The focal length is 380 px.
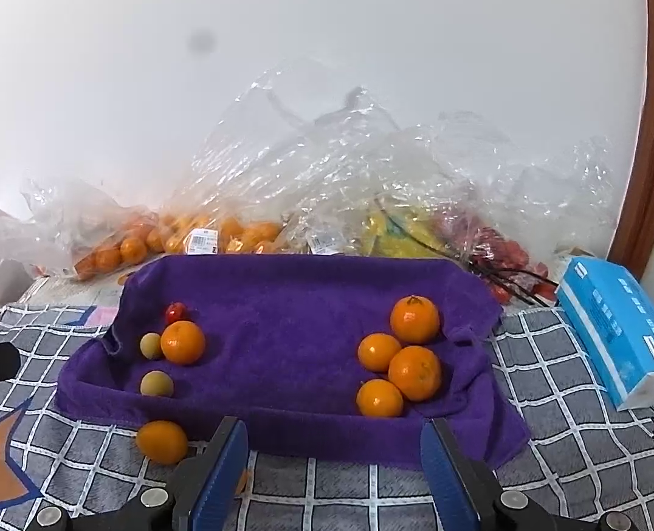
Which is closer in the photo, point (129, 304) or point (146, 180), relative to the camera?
point (129, 304)

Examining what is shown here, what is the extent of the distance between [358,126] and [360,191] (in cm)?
9.0

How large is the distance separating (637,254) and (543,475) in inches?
19.12

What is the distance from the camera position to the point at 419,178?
15.20 inches

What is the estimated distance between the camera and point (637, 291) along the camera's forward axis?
0.933ft

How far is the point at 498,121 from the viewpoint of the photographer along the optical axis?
453 millimetres

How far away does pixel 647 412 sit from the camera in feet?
0.768

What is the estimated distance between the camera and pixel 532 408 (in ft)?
0.850

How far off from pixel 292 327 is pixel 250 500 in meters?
0.173

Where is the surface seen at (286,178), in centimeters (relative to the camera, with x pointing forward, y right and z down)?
(45.9, -5.0, -10.9)

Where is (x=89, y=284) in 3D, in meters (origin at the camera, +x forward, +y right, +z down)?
(0.448, -0.329, 0.013)

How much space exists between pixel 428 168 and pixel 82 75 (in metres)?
0.523

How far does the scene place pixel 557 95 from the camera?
419 mm

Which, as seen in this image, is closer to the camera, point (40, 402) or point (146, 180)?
point (40, 402)

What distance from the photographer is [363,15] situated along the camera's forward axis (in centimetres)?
40.0

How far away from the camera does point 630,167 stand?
17.58 inches

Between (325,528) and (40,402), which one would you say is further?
(40,402)

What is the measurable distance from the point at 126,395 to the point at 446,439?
0.805ft

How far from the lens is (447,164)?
337 mm

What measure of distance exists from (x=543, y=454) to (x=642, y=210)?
1.565 feet

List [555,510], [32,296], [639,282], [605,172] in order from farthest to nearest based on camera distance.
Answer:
[639,282] > [32,296] > [605,172] > [555,510]

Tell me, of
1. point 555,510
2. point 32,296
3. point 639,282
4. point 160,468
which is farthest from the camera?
point 639,282

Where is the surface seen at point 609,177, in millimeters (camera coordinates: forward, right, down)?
(462, 441, -163)
